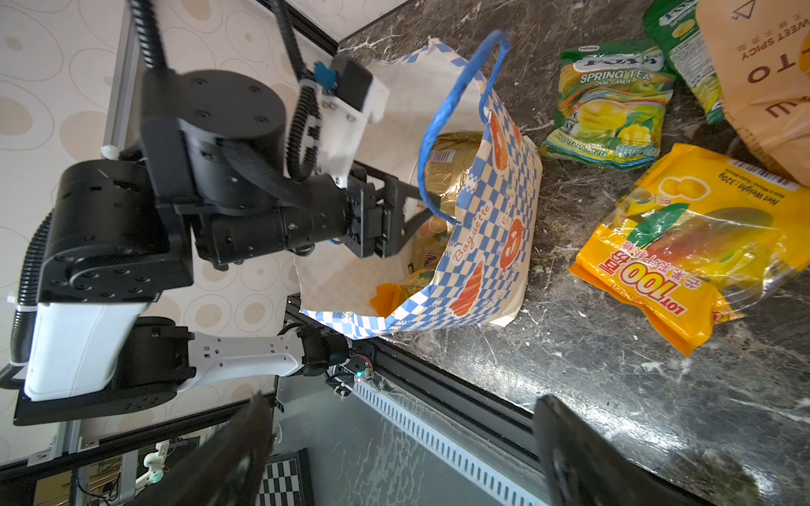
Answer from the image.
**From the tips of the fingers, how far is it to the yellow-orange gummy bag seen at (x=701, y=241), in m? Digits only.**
0.330

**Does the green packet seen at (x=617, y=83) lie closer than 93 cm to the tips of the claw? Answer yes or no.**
Yes

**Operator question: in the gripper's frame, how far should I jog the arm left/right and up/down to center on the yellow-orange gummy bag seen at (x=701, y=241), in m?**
0.279 right, 0.024 down

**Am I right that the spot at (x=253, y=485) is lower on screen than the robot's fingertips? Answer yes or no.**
Yes

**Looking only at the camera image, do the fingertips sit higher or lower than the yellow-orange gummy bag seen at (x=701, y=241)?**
Lower

